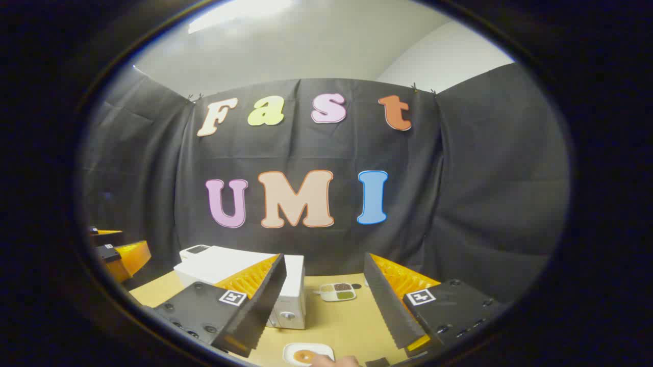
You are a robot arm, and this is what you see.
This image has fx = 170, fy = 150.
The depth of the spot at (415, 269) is 0.839 m.
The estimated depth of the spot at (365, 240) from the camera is 0.832 m.
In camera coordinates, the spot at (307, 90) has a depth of 0.847 m.
